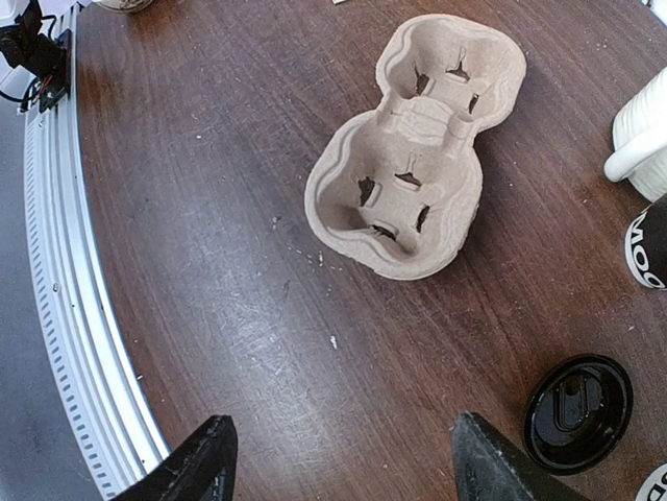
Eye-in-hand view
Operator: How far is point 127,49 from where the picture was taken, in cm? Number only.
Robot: 37.0
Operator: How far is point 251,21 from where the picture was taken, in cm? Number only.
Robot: 33.0
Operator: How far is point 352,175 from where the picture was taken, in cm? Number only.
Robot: 23.8
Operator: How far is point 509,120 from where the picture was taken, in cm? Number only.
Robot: 25.4
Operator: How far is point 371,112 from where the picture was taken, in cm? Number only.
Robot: 23.0
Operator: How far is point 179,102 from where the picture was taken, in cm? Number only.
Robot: 32.3
